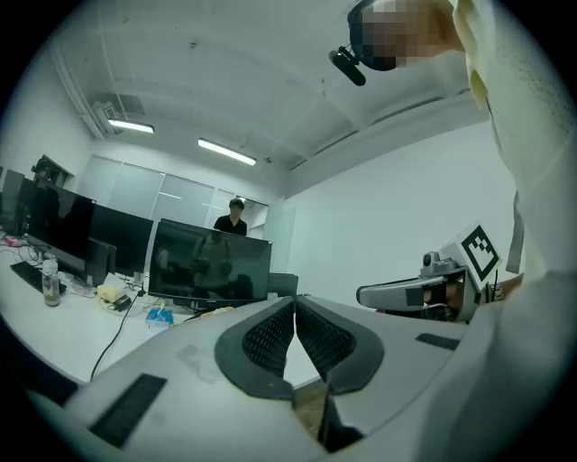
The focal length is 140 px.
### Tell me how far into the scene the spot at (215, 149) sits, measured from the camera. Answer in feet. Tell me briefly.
I'd estimate 7.6 ft.

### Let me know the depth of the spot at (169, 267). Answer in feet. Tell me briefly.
The depth is 1.6 ft.

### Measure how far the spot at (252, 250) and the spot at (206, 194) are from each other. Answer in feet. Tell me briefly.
9.7 ft

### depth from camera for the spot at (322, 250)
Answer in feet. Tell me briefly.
It's roughly 6.8 ft from the lens.

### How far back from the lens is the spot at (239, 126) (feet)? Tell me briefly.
Around 8.1 ft.

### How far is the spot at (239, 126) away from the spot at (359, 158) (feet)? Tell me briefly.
Best guess: 8.5 ft.

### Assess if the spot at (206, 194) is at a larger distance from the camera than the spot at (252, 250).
Yes.

